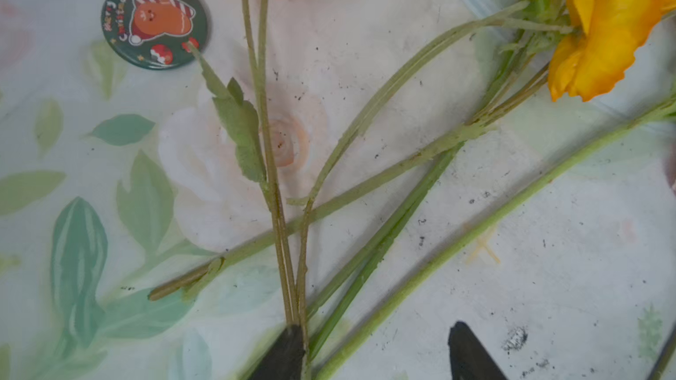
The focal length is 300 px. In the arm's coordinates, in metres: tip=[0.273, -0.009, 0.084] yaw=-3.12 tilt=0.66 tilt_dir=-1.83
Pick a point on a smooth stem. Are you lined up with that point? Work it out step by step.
Smooth stem: pixel (383, 312)
Spot straight below the gripper: (346, 293)
Offset right in the image ≈ 0.021 m
Offset up in the image ≈ -0.010 m
Image right, in the arm's axes = (cos(yaw), sin(yaw)) = (cos(-3.12), sin(-3.12)) = (-1.000, -0.022)
Image up, in the arm's axes = (-sin(yaw), cos(yaw)) = (0.022, -1.000)
Move = offset right · image right + offset up · image up = 0.021 · (-1.000, -0.022) + (-0.010) · (0.022, -1.000) = (-0.021, 0.010) m
New position = tip + move = (0.273, -0.009) + (-0.021, 0.010) = (0.252, 0.001) m
Length of the move = √((-0.021)² + 0.010²) = 0.023 m
Lined up (within 0.02 m)? 0.023 ≥ 0.02, so no
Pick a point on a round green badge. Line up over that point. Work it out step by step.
Round green badge: pixel (155, 19)
Spot straight below the gripper: (346, 293)
Offset right in the image ≈ -0.106 m
Offset up in the image ≈ 0.140 m
Image right, in the arm's axes = (cos(yaw), sin(yaw)) = (cos(-3.12), sin(-3.12)) = (-1.000, -0.022)
Image up, in the arm's axes = (-sin(yaw), cos(yaw)) = (0.022, -1.000)
Move = offset right · image right + offset up · image up = -0.106 · (-1.000, -0.022) + 0.140 · (0.022, -1.000) = (0.109, -0.138) m
New position = tip + move = (0.273, -0.009) + (0.109, -0.138) = (0.382, -0.147) m
Length of the move = √(0.109² + (-0.138)²) = 0.176 m
Already lined up (within 0.02 m)? 0.176 ≥ 0.02, so no
